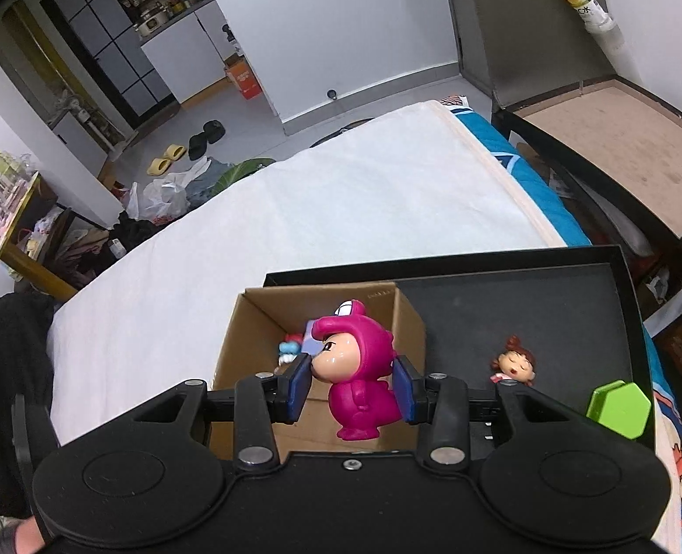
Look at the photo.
From the surface at 201,343, how far is the surface at 334,444? (in inches) Tell me briefly.
Answer:
Around 9.1 inches, point to point.
Note to self: check how much farther the surface at 198,267 is from the camera than the surface at 606,211. (in inches) Tell me briefly.
Answer:
Estimated 6.4 inches.
How far from the camera would you say the surface at 568,280 is? (in inches) Tell me briefly.
Answer:
The depth is 11.0 inches.
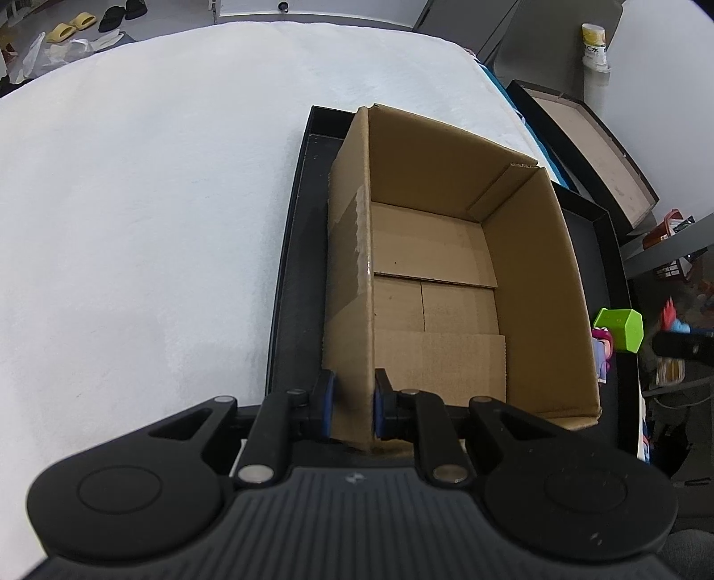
From the surface at 197,231, how far is the surface at 180,348? (in inches) Tell me briefly.
Answer:
Around 3.5 inches, point to point.
How far from the camera would you say the surface at 180,348 is? (in inches) Tell me briefly.
Answer:
The depth is 7.7 inches.
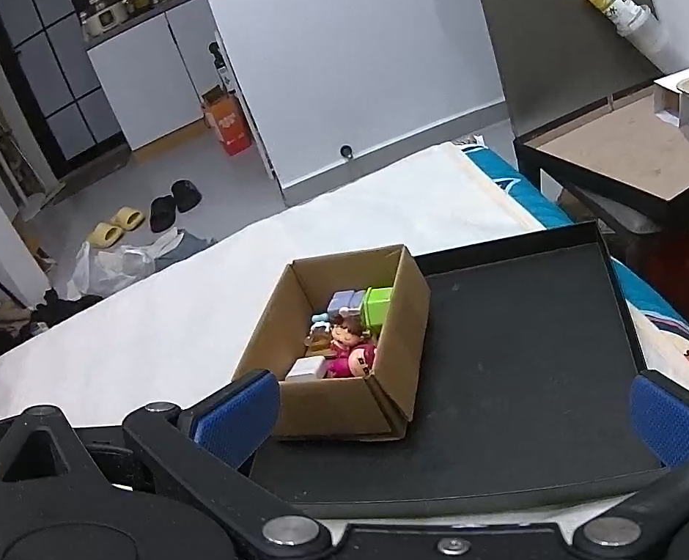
From the surface at 486,421, how far is the surface at 172,15? (in inches) Tell me briefly.
Answer:
Around 106.7 inches, point to point.
How far from the camera would you say the surface at 172,15 is? (in inches) Tell me briefly.
Answer:
The depth is 98.7 inches.
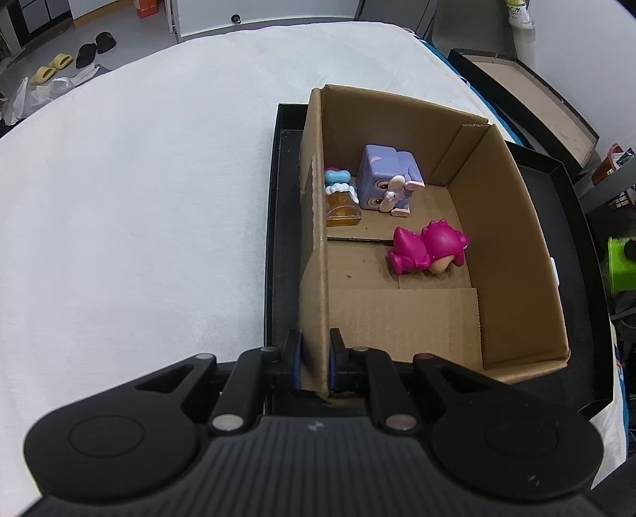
From the surface at 410,292, how far is the surface at 496,281? (in inches) Tell me briefly.
Answer:
Around 2.8 inches, point to point.
How far from the camera would you say the surface at 206,342 is? (in inches) Tell me briefly.
Answer:
The depth is 7.8 inches.
